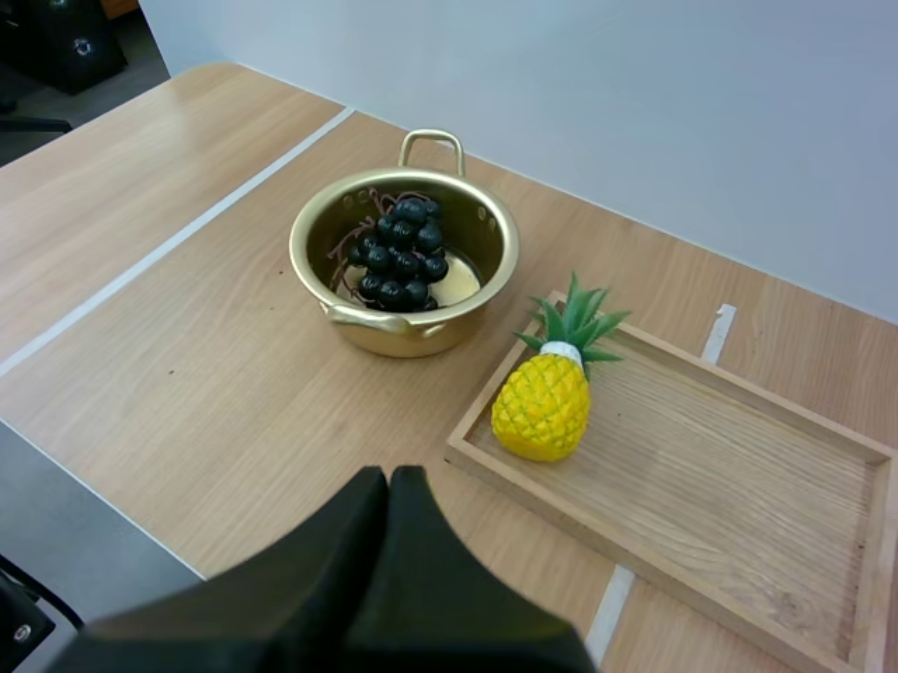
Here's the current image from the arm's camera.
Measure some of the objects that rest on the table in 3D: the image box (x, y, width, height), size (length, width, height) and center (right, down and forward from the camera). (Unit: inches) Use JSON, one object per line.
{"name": "gold metal pot", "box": [290, 129, 229, 229], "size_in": [6.6, 6.3, 3.6], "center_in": [-1.3, -2.3, 16.5]}

